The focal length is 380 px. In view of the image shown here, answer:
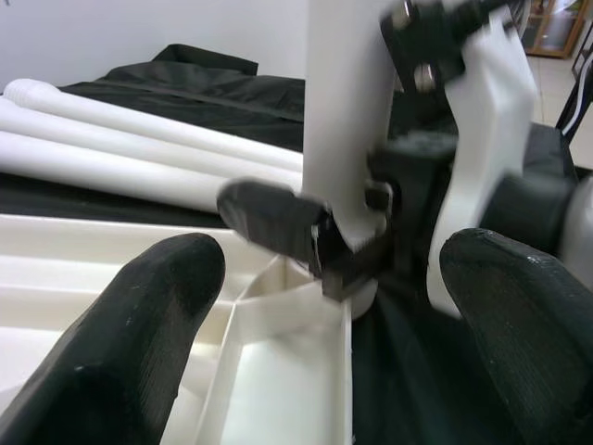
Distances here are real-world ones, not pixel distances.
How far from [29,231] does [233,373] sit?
0.508 feet

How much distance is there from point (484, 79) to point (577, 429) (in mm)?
84

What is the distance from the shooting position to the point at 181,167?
29.4cm

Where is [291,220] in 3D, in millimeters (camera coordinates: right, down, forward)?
(-3, 0, 123)

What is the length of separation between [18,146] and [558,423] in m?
0.362

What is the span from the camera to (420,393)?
177mm

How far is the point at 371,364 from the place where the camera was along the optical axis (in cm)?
18.8

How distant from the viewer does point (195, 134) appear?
0.337 meters

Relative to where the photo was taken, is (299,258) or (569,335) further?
(299,258)

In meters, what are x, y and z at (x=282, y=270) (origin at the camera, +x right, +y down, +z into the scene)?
(-0.009, 0.027, 0.201)

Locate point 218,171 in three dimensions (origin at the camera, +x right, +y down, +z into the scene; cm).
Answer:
(-6.2, -3.7, 29.1)

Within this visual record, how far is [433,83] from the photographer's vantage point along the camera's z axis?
11.0 centimetres

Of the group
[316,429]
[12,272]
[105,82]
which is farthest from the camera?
[105,82]

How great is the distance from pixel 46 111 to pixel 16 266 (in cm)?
22.6

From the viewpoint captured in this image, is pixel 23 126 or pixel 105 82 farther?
pixel 105 82

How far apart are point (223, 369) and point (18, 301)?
0.403 feet

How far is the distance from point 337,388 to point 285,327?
41 millimetres

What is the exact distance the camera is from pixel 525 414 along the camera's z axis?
0.069m

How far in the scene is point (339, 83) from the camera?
0.132 meters

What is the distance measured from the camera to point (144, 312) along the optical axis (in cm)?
6.3

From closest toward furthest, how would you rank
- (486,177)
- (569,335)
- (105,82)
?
(569,335) → (486,177) → (105,82)

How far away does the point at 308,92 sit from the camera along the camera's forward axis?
0.138m

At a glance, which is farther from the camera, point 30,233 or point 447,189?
point 30,233
